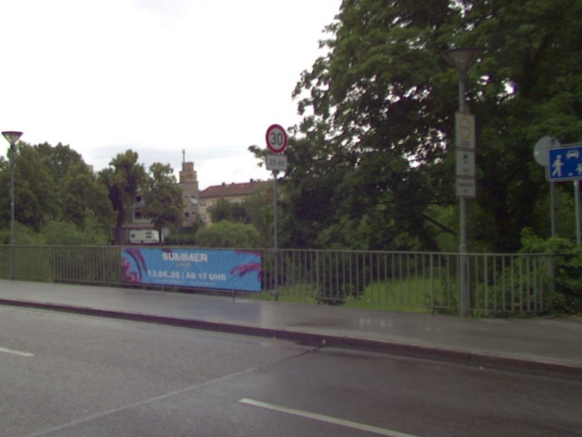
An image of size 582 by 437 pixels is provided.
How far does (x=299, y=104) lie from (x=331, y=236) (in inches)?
219

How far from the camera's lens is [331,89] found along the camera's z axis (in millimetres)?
20192

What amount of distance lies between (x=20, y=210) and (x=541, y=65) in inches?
2163

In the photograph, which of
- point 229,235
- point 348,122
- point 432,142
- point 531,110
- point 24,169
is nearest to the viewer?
point 348,122

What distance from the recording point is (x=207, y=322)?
1313 centimetres

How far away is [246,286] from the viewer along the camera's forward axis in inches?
503

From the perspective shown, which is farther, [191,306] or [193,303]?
[191,306]

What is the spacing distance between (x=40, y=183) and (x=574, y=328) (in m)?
64.3

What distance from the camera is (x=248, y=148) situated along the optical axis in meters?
21.2

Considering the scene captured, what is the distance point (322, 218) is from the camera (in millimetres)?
21858

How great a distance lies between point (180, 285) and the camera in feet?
44.7

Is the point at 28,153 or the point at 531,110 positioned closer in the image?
the point at 531,110

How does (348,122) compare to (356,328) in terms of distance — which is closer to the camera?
(356,328)

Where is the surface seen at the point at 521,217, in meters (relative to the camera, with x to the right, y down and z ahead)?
(7.43, -0.05, 22.37)

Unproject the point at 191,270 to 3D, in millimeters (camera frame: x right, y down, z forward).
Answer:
(-2206, 1135, 13468)

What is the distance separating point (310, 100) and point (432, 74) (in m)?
5.66

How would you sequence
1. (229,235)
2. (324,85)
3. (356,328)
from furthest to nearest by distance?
(229,235) > (324,85) > (356,328)

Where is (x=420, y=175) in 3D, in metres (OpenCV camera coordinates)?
(3.27, -1.10, 17.14)

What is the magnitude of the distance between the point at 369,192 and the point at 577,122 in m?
4.94

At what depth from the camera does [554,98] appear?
1895cm

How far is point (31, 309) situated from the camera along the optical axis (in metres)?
11.7

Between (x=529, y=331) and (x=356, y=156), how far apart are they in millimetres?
11411

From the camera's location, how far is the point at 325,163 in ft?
64.6
